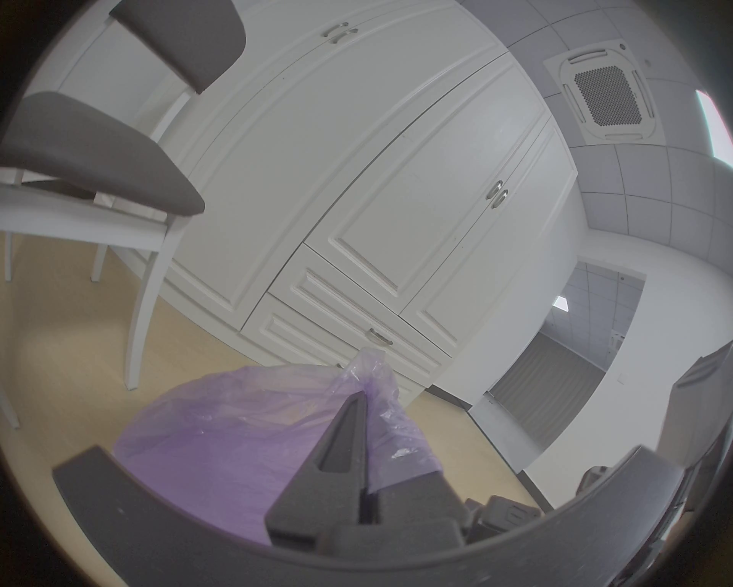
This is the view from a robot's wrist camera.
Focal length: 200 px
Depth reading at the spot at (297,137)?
About 43.5 centimeters

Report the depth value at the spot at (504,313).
About 157.8 centimeters

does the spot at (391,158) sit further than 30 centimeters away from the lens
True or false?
True

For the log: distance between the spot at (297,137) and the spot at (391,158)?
About 27.3 centimeters

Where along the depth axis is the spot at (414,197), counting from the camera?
About 56.4 centimeters

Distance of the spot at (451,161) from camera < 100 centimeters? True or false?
True

